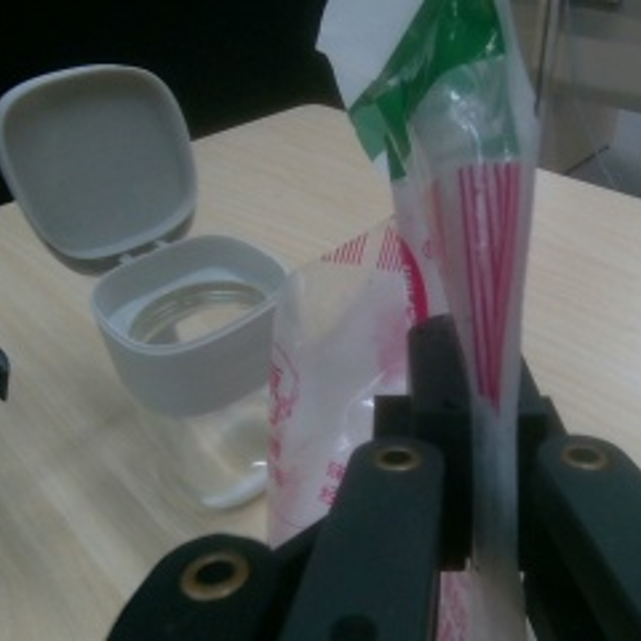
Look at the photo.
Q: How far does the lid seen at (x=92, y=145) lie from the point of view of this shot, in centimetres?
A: 23.8 cm
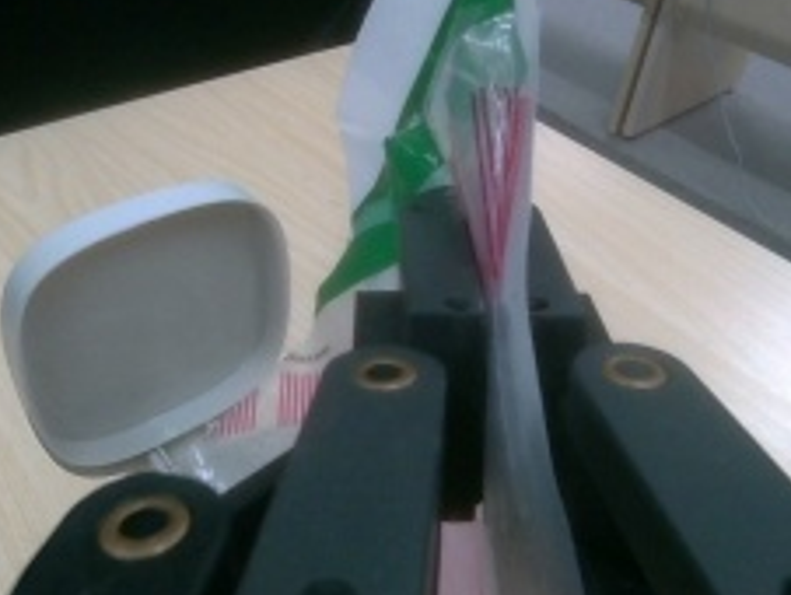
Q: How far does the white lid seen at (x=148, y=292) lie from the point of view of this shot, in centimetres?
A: 19.0 cm
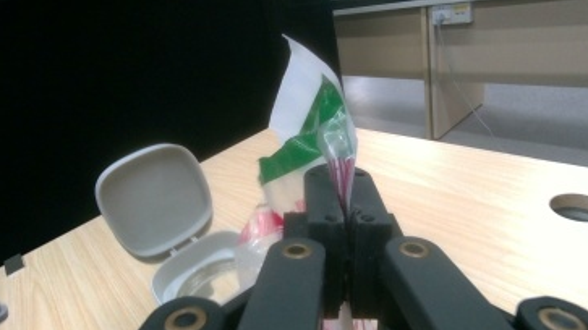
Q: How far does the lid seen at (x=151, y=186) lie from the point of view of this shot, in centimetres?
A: 25.2 cm
